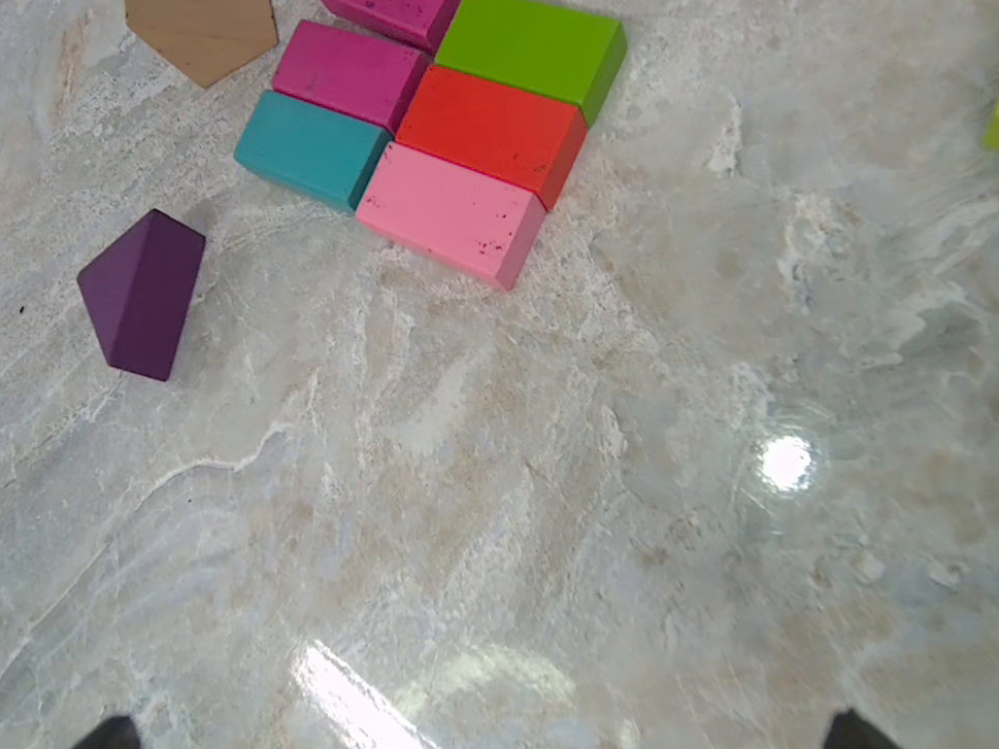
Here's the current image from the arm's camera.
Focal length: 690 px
Set the gripper width for the pink brick at x=466, y=217: how wide is it? (Unit: centimetres)
=> about 3.0 cm
Can the hand, opened 7.3 cm, get around the teal brick at x=307, y=148? Answer yes or no.
=> yes
what is distance between the teal brick at x=307, y=148 and the pink brick at x=466, y=217
(Unit: centimetres)
=> about 7.3 cm
